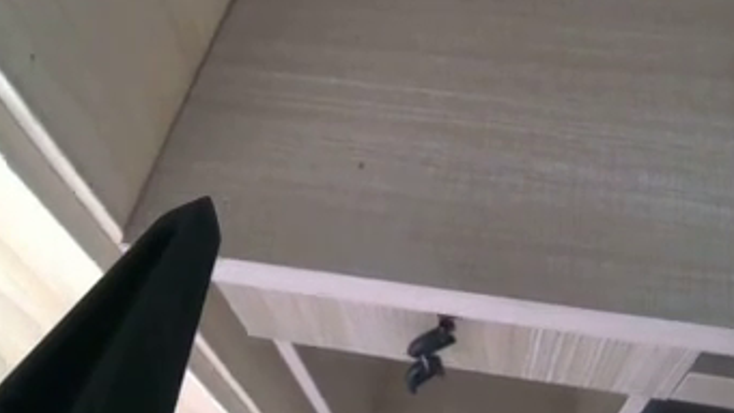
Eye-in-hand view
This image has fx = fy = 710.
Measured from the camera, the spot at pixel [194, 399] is 0.562 metres away.
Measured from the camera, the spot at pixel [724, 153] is 0.377 metres away.
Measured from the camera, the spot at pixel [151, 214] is 0.391 metres away.
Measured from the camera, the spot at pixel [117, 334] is 0.095 metres away.
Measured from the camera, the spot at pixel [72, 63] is 0.330 metres away.
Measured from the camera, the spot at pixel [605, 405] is 0.627 metres away.
